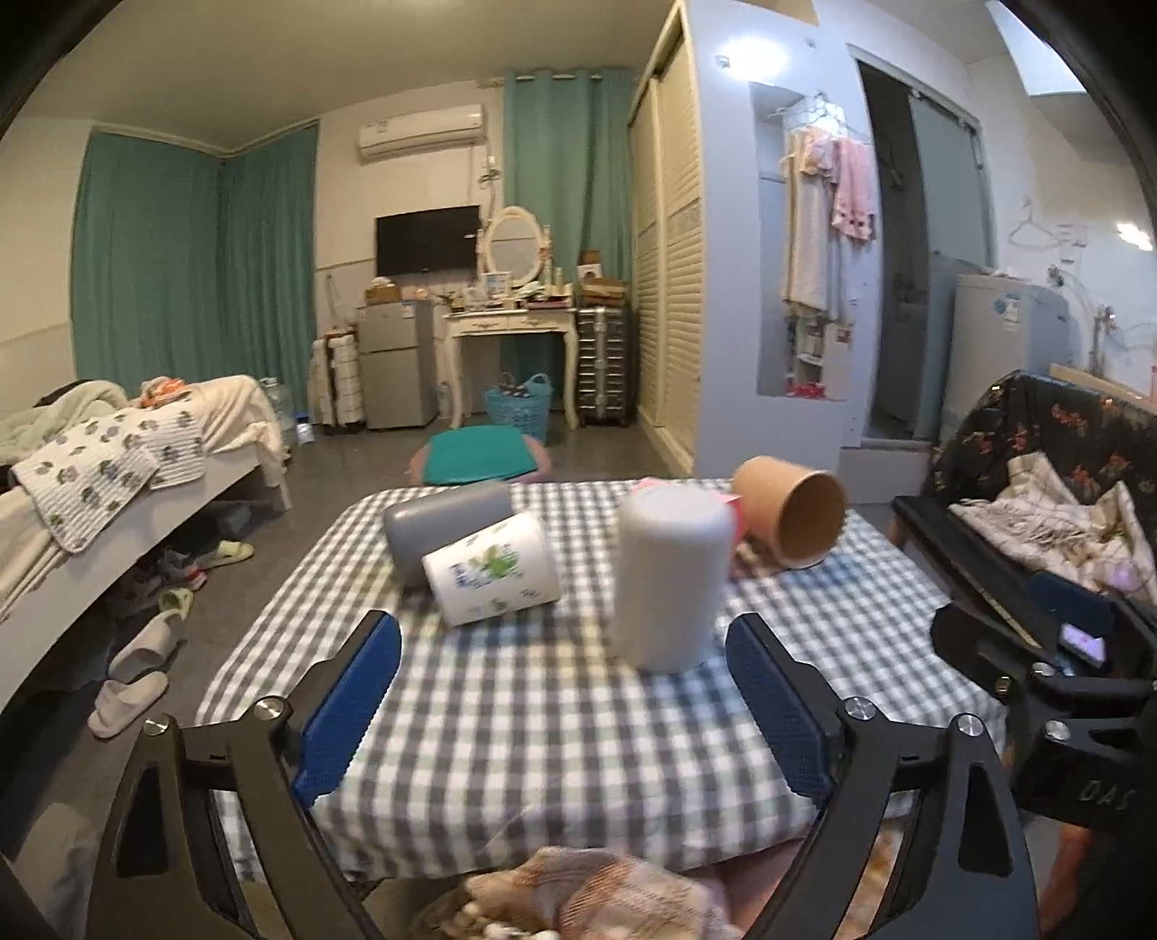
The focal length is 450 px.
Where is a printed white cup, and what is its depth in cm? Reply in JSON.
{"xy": [496, 572], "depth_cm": 27.9}
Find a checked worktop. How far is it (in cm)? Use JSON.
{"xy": [550, 716], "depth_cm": 22.2}
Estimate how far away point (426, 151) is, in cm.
222.1
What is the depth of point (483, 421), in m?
2.634
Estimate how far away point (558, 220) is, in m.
2.429
